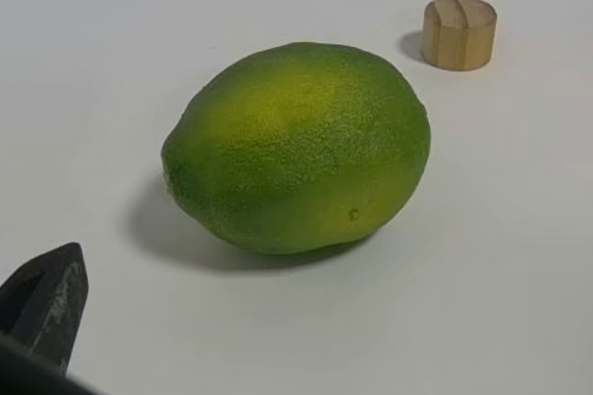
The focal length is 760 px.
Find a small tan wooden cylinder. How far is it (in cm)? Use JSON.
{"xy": [461, 16], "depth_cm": 32.7}
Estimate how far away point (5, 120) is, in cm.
31.5
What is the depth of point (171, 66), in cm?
34.4
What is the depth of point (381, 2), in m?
0.385
